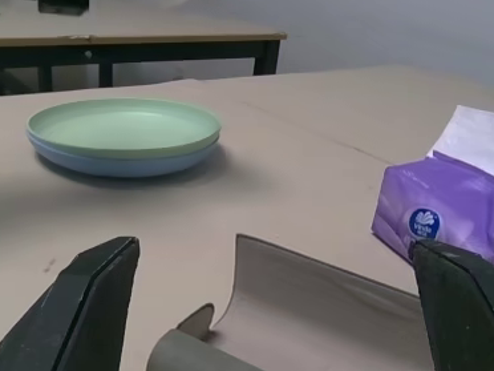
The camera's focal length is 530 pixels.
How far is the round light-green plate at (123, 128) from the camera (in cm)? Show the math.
True span ≈ 18.6 cm
Edges: (28, 128), (219, 128)
Apparent span = 219 - 28 = 191 px
Depth = focal length · true span / apparent span = 530 · 18.6 / 191 = 51.6 cm
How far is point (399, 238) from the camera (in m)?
0.387
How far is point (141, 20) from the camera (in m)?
1.424
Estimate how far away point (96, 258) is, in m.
0.107
